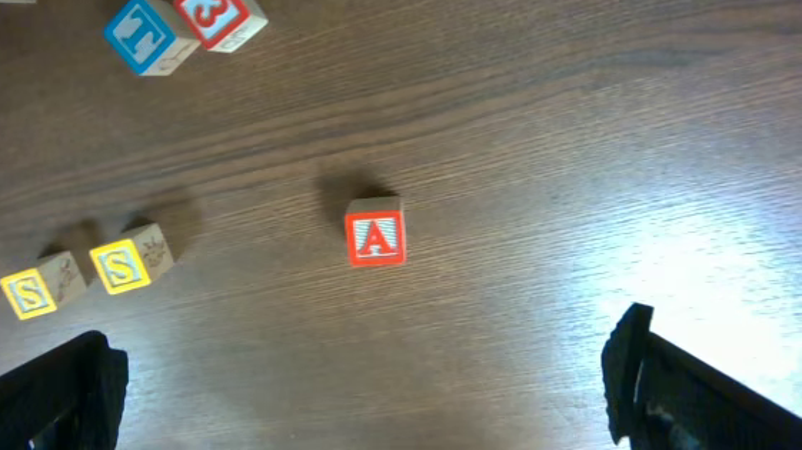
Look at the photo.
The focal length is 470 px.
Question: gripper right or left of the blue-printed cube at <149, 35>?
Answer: Right

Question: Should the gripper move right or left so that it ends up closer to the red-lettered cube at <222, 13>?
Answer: Left

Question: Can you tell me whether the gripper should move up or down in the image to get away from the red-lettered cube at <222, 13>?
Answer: Down

